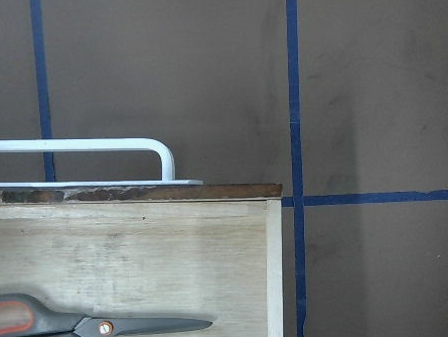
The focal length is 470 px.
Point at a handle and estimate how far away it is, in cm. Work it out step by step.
Position in the image: (3, 317)
Opposite edges: (10, 294), (18, 336)
Span in pixels = √((18 − 10)² + (336 − 294)²) = 43 px
Physical span ≈ 3.3 cm
Distance from the camera = focal length × physical span ÷ span in pixels = 470 × 3.3 ÷ 43 = 36.1 cm
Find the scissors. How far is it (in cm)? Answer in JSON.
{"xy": [26, 332], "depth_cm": 35.5}
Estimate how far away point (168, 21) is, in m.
0.444
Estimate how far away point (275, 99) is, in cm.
45.2
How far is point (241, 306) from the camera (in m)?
0.362
